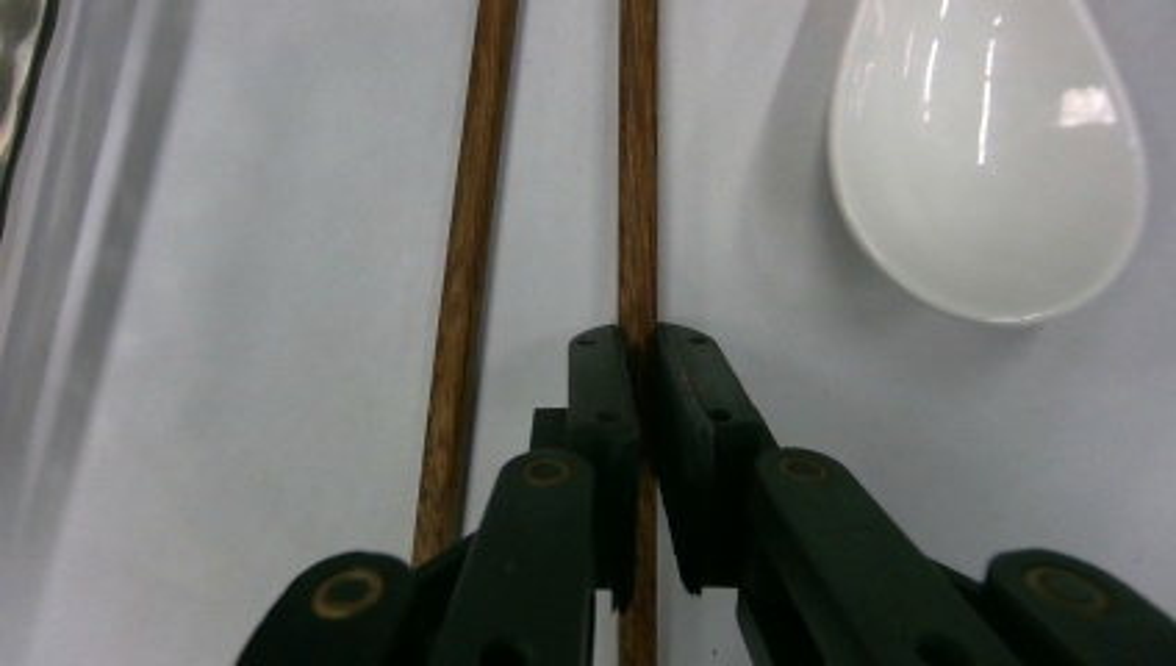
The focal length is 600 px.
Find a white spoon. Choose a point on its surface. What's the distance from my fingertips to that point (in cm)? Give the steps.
Where the fingertips would meet: pixel (638, 373), depth ≈ 11.4 cm
White spoon: pixel (988, 154), depth ≈ 9.6 cm
Forward = object depth - fingertip depth = 9.6 - 11.4 = -1.8 cm
Right of the fingertips ≈ 5.5 cm
Down from the fingertips ≈ -3.6 cm
Total distance = sqrt(forward^2 + right^2 + down^2) = sqrt((-1.8)^2 + 5.5^2 + (-3.6)^2) = 6.8 cm
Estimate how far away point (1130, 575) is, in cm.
10.7
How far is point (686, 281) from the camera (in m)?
0.108
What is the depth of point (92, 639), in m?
0.128
